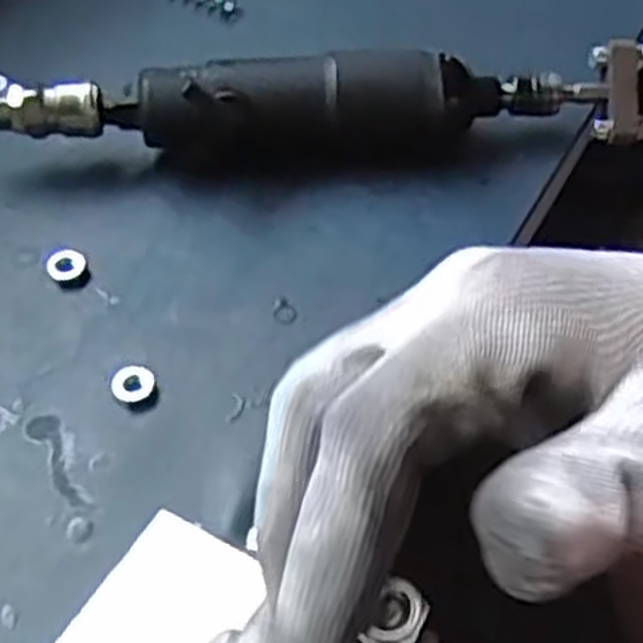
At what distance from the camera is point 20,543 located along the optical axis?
32.6 cm

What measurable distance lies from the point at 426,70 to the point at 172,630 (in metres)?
0.242

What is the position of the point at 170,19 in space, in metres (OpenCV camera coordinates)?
(-0.075, -0.151, 0.502)

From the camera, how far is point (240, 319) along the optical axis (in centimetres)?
37.8

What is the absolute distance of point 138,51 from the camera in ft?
1.624

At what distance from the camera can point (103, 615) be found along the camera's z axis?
0.308 meters

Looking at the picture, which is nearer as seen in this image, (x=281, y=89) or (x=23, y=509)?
(x=23, y=509)

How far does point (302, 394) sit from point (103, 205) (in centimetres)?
24.2

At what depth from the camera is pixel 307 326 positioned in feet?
1.235

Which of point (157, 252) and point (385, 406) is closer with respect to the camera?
point (385, 406)

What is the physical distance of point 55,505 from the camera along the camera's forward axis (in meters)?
0.334

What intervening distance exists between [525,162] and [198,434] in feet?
0.623

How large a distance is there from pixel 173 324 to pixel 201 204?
0.062m

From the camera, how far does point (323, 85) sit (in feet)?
1.326

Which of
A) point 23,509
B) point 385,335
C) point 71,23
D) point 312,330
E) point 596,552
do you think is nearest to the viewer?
point 596,552

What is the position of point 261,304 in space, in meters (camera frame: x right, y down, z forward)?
(-0.022, -0.006, 0.383)

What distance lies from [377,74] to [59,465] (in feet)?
0.652

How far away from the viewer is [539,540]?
153mm

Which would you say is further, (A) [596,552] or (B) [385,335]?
(B) [385,335]

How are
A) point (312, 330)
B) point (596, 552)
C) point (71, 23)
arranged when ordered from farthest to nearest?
point (71, 23) → point (312, 330) → point (596, 552)

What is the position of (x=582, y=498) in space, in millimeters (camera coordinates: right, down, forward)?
(45, 31, 169)

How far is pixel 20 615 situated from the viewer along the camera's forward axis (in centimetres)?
31.1

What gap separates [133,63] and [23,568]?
26.5 centimetres
